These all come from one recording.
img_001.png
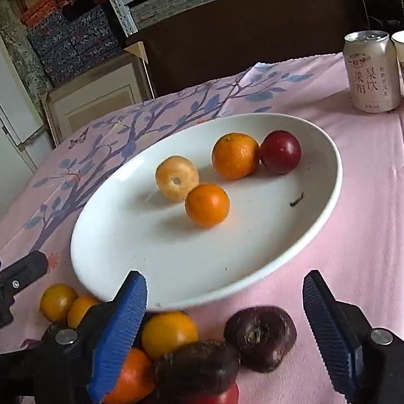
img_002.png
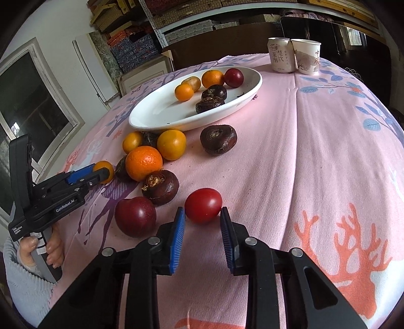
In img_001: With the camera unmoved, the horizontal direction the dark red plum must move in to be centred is left.
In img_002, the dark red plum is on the left.
